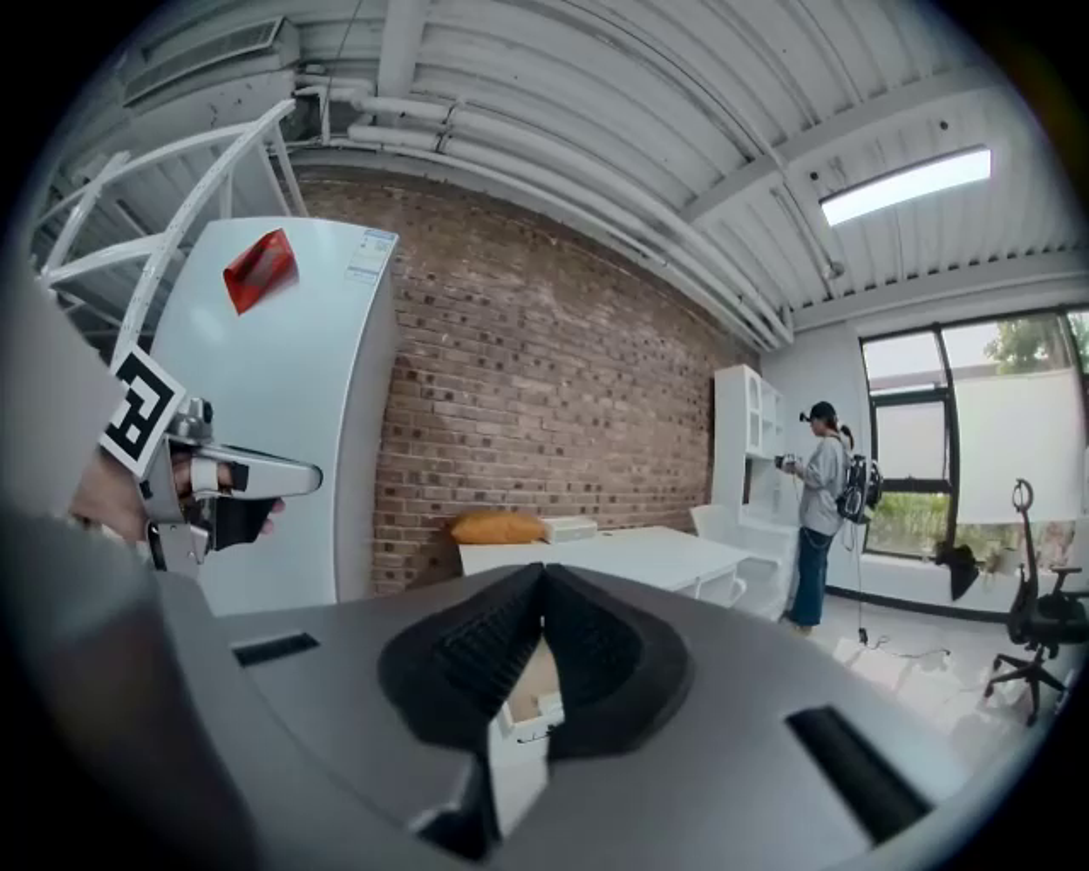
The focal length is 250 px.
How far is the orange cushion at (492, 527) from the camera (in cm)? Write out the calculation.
Real size: about 35.9 cm
Endpoints: (451, 527), (545, 527)
Apparent size = 545 - 451 = 94 px
Distance from the camera = focal length * real size / apparent size = 250 * 35.9 / 94 = 95.5 cm
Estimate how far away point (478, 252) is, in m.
1.07
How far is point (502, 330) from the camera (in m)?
1.12
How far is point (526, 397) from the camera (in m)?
1.17
